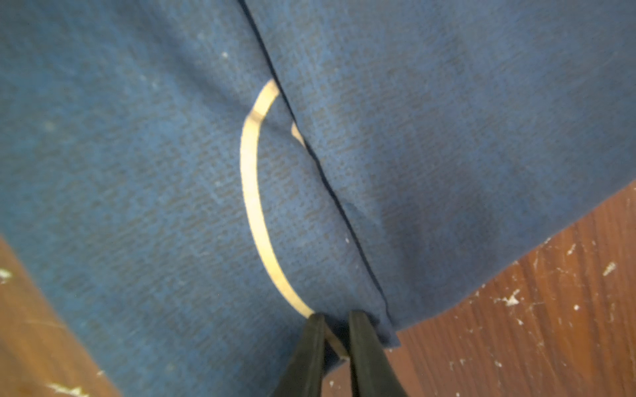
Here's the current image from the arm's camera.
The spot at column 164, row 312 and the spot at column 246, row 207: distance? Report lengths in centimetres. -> Roughly 4.5cm in a straight line.
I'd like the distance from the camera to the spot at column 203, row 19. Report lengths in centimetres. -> Looks like 7.3cm.
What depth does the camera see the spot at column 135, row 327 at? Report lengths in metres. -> Somewhere near 0.077m.
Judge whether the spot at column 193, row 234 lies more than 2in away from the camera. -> yes
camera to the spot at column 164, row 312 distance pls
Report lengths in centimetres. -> It's roughly 7.9cm from the lens.
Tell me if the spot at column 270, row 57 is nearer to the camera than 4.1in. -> yes
